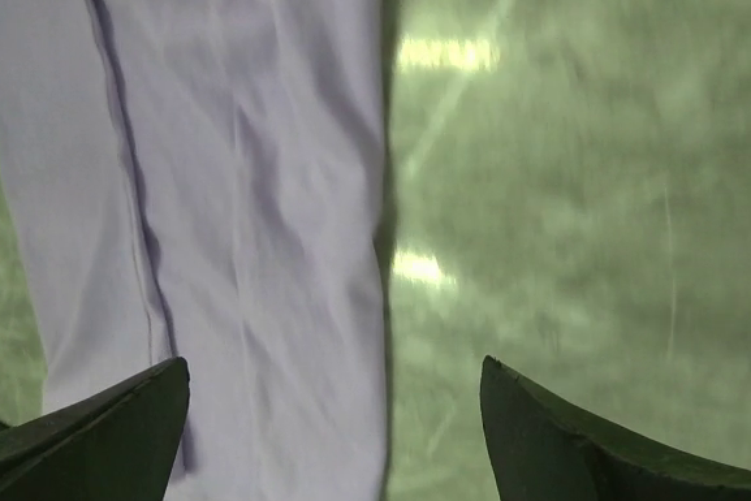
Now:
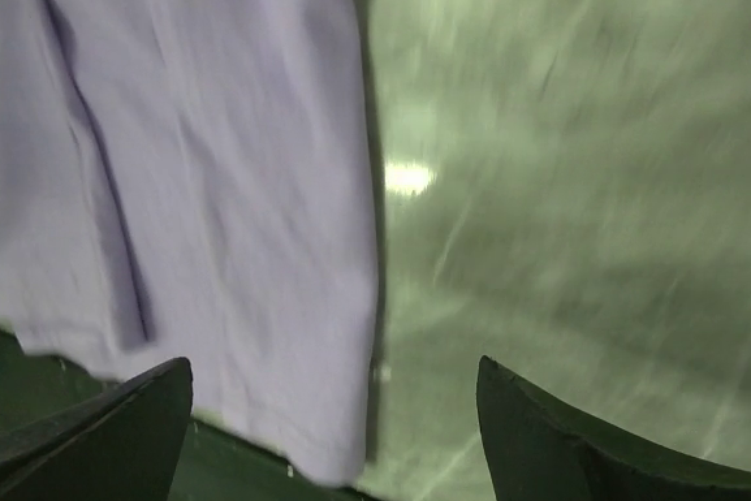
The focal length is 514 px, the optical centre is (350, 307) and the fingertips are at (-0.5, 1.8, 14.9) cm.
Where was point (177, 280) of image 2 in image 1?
[222, 429]
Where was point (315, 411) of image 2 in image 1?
out of view
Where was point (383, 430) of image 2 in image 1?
out of view
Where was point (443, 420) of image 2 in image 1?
out of view
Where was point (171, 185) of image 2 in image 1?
[228, 366]
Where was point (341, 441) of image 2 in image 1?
out of view
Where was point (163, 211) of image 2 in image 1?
[218, 381]
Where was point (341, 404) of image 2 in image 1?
out of view
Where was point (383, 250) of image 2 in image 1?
[391, 427]
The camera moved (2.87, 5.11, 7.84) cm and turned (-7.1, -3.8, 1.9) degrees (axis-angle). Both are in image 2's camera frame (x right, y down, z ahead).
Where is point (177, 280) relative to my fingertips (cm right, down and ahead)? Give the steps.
In image 1: (222, 429)
Lens distortion: small
With the camera's turn undone = (222, 429) rotated by (7.1, 3.8, -1.9) degrees = (263, 366)
Shift in x = 263 - 177 = 86 px
Pixels from centre = 263 - 350 = -87 px
Depth = (focal length * move right - pixels from centre * move ahead) / shift = (514 * 2.87 - (-87) * 7.84) / 86 = (1475.18 - (-682.08)) / 86 = 2157.26 / 86 = 25.1 cm
Right of the camera = (x - centre x) * depth / focal length = (177 - 350) * 25.1 / 514 = -8.4 cm
Down from the camera = (y - centre y) * depth / focal length = (280 - 307) * 25.1 / 514 = -1.3 cm
Offset = (right, down, depth) - fingertips = (-8.4, -1.3, 25.1) - (-0.5, 1.8, 14.9) = (-7.9, -3.1, 10.2) cm
If I closed now, would that point be between the fingertips? no
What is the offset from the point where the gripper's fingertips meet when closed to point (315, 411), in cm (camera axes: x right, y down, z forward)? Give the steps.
In image 1: out of view, so can't triangulate
Depth by eye: about 23.8 cm
Right of the camera = (x - centre x) * depth / focal length = (315 - 350) * 23.8 / 514 = -1.6 cm
Down from the camera = (y - centre y) * depth / focal length = (411 - 307) * 23.8 / 514 = 4.8 cm
Offset = (right, down, depth) - fingertips = (-1.6, 4.8, 23.8) - (-0.5, 1.8, 14.9) = (-1.1, 3.0, 8.9) cm
If I closed now, would that point be between the fingertips? no
